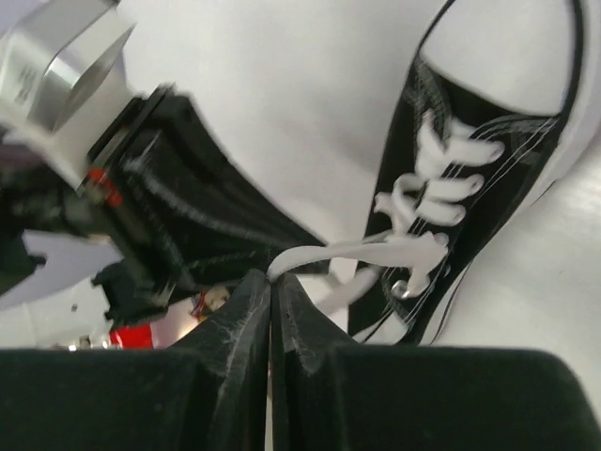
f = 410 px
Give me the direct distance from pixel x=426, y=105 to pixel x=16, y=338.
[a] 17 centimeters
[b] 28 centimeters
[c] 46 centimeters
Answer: [c] 46 centimeters
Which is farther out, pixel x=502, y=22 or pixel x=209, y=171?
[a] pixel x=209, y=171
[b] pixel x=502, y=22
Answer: [a] pixel x=209, y=171
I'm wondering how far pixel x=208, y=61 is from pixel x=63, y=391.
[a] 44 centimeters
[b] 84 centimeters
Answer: [a] 44 centimeters
